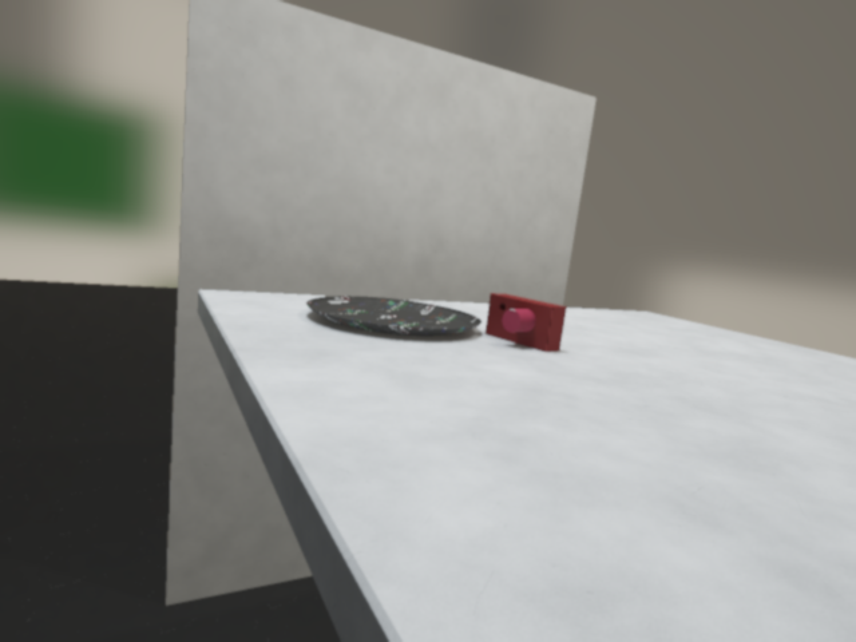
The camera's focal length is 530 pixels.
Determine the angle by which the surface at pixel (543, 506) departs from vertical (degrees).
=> 90
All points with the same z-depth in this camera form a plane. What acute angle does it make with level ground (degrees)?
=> 81
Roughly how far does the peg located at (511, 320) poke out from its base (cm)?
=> 2.3
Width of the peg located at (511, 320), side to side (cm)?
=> 2.2
